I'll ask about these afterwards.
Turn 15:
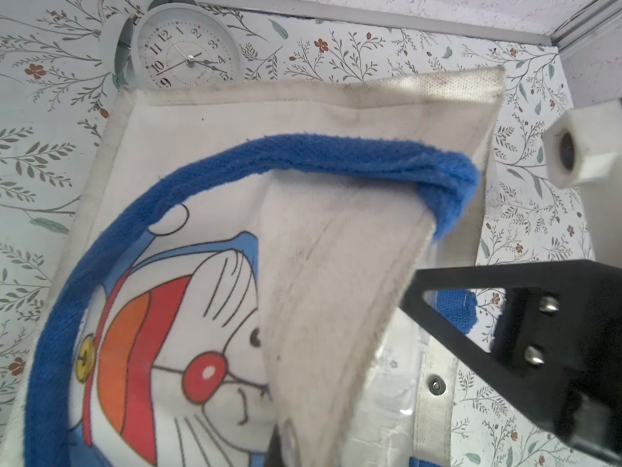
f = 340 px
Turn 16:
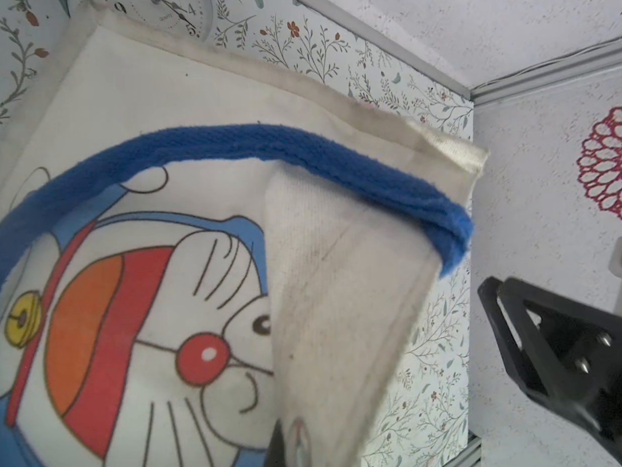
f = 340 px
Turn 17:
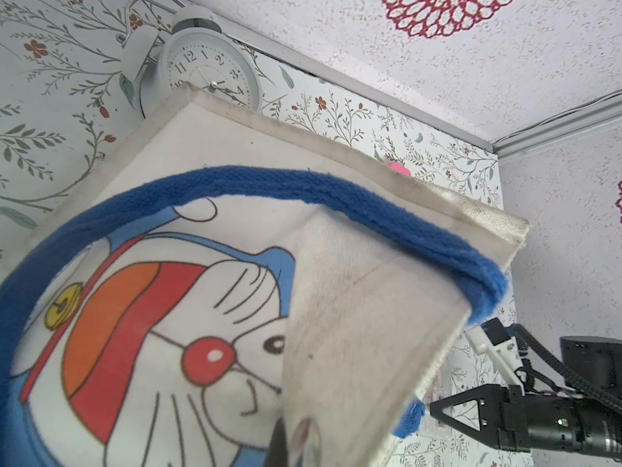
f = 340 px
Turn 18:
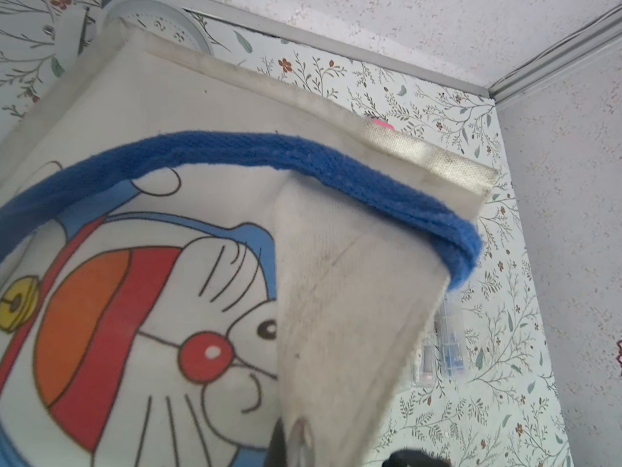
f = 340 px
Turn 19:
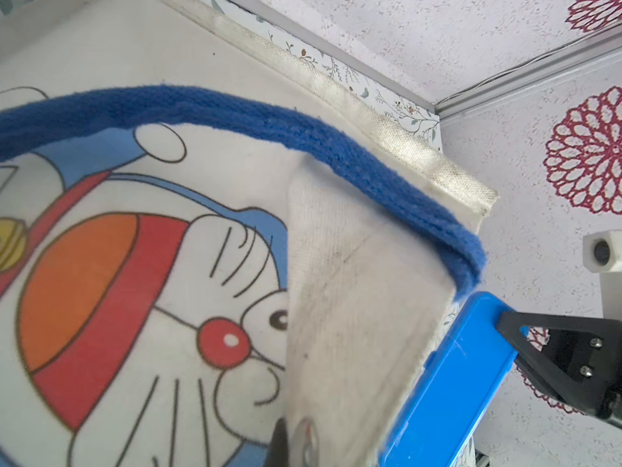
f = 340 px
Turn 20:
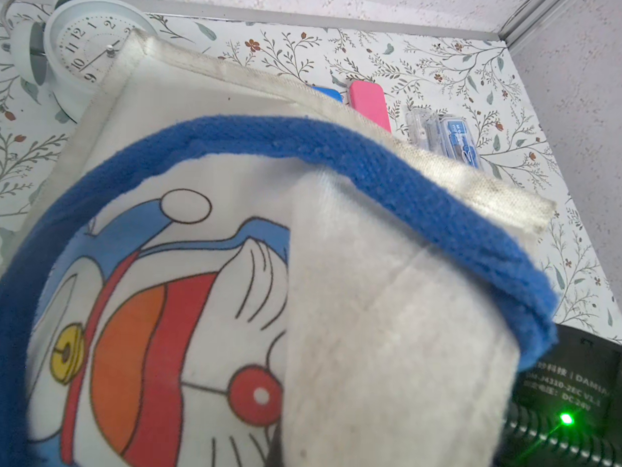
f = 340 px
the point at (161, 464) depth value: 10.5 centimeters
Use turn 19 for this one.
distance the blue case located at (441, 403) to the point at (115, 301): 24.5 centimeters
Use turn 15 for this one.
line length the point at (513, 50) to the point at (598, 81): 21.4 centimeters
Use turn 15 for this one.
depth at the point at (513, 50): 58.0 centimeters
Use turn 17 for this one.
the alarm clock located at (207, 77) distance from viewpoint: 32.7 centimeters
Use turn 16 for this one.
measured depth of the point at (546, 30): 57.7 centimeters
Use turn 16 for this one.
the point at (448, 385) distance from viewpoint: 67.4 centimeters
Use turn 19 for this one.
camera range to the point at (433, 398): 25.7 centimeters
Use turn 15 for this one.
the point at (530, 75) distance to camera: 58.4 centimeters
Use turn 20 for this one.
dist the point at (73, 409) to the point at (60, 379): 1.3 centimeters
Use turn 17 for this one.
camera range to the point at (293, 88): 43.8 centimeters
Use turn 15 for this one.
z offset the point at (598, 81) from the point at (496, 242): 17.5 centimeters
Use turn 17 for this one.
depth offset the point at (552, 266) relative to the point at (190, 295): 58.8 centimeters
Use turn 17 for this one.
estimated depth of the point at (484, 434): 39.1 centimeters
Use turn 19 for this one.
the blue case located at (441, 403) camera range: 25.7 centimeters
